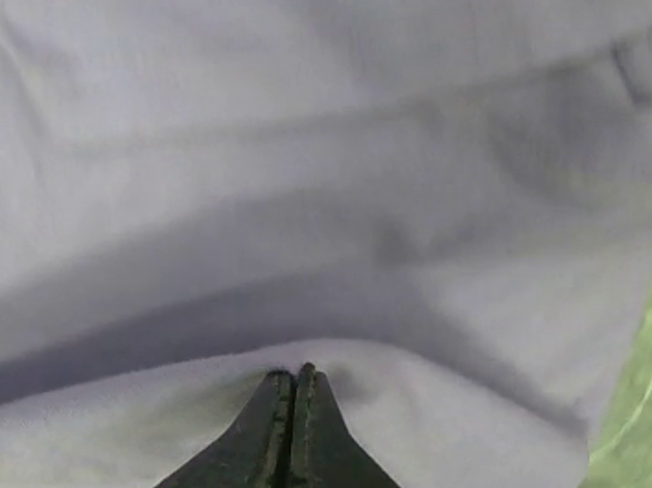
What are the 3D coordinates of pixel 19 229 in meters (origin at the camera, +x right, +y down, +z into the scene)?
(-0.075, -0.003, 0.177)

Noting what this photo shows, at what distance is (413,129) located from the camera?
0.620 feet

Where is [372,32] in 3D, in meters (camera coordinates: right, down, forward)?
(0.011, -0.050, 0.177)

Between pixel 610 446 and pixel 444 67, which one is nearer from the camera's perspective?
pixel 444 67

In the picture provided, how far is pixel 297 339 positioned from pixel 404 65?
79 mm

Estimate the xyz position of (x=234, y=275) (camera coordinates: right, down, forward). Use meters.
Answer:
(-0.024, 0.009, 0.194)

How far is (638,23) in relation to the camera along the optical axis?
193mm

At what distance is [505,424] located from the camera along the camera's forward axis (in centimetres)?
22.0

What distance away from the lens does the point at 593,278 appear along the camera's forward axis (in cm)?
21.6

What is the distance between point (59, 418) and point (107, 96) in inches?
3.25

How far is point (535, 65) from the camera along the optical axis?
18.9 centimetres

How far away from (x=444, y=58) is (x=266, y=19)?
45mm

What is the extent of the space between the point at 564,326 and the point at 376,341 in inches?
2.40

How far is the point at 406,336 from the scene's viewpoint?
0.209 metres

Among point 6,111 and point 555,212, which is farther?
point 555,212

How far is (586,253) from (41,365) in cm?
15.6

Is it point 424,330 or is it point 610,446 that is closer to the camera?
point 424,330

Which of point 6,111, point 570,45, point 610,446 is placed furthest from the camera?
point 610,446

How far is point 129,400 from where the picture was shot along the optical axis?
184 millimetres

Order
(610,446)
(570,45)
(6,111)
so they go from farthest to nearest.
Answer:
(610,446) > (570,45) > (6,111)

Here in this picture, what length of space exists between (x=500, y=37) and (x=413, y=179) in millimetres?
41

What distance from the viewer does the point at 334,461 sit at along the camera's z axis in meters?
0.093

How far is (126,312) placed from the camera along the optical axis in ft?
0.628
